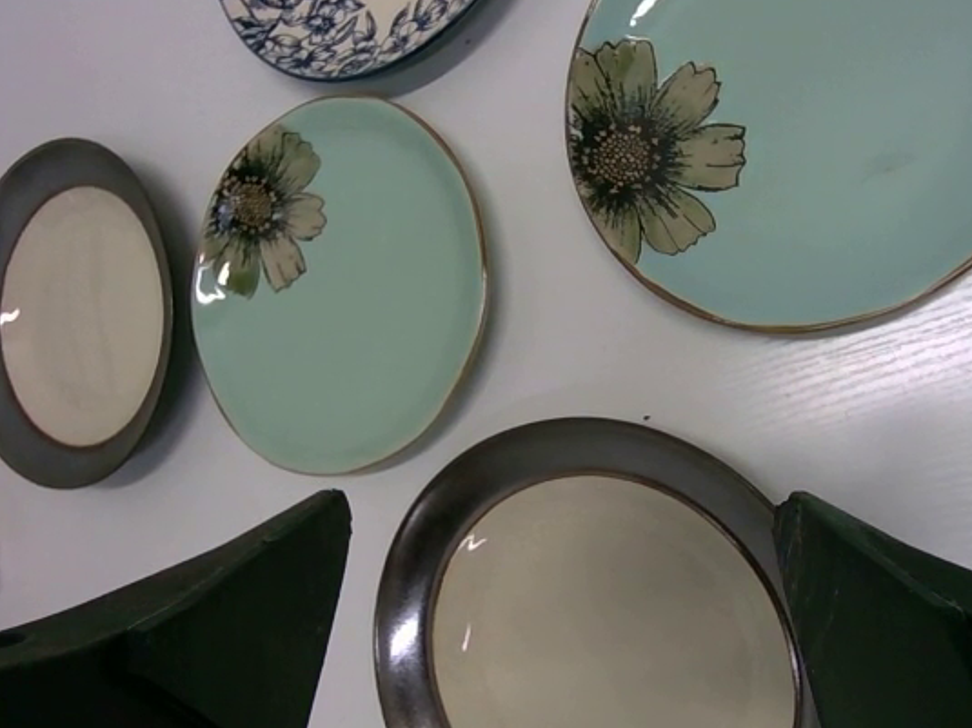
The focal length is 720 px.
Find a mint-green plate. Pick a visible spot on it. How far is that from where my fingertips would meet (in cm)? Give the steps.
Where the fingertips would meet: at (559, 507), depth: about 14.9 cm
Mint-green plate: at (338, 302), depth: about 38.7 cm
Forward = object depth - fingertip depth = 38.7 - 14.9 = 23.8 cm
Right of the fingertips: about -12.4 cm
Down from the fingertips: about -7.6 cm
Straight-line distance = sqrt(forward^2 + right^2 + down^2) = sqrt(23.8^2 + (-12.4)^2 + (-7.6)^2) = 27.9 cm
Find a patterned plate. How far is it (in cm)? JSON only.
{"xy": [331, 20], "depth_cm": 38.8}
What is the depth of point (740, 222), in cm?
30.0
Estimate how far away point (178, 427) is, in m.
0.445
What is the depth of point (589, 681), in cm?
33.1
